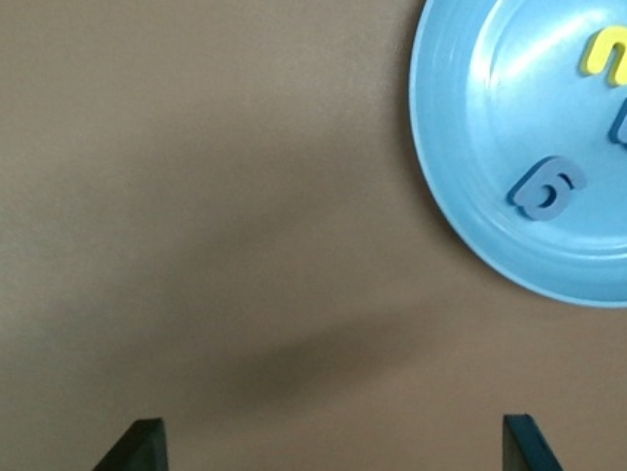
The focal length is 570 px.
Relative to the camera, point (317, 362) sits at a depth of 11.6 inches.
Along the camera's viewing axis, point (71, 273) is 11.5 inches out.
Seen from the camera, point (230, 191) lies at a depth of 11.0 inches.
Measured from the camera, point (623, 409) is 11.4 inches away.
Looking through the camera, point (400, 358) is about 11.5 inches away.
